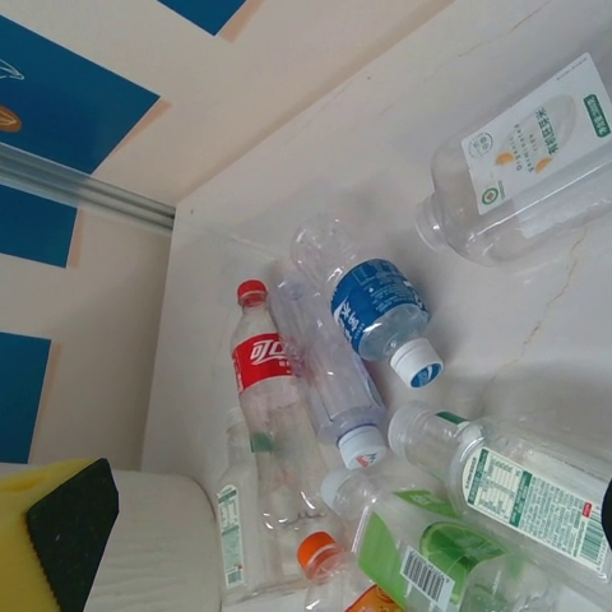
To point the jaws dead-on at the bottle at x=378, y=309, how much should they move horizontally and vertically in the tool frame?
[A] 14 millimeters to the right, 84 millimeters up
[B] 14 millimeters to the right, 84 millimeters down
B

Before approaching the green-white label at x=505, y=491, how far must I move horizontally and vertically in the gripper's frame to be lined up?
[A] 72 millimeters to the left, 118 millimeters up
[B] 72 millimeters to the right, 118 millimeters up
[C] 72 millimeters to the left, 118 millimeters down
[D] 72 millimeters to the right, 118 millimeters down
D

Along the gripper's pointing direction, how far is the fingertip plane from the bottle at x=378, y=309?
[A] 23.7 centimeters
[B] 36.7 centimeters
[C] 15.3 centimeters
A

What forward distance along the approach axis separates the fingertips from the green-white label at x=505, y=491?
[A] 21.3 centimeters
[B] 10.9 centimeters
B

